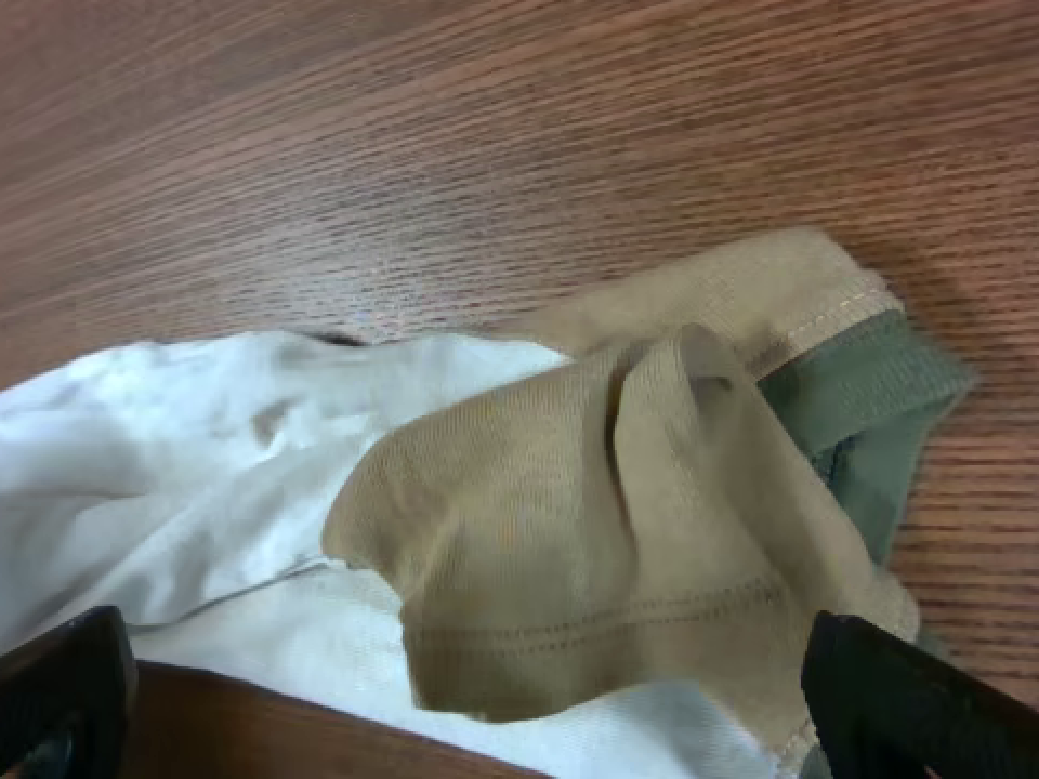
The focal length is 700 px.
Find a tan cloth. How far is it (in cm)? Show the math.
Pixel: (600, 526)
Edge pixels: (440, 709), (799, 452)
Apparent size = √((799 - 440)² + (709 - 452)²) = 442 px
Physical size ≈ 8.1 cm
Distance from the camera = focal length · physical size / apparent size = 700 · 8.1 / 442 = 12.8 cm
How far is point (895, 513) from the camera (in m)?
0.122
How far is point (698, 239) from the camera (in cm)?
13.8
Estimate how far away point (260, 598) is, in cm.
18.9
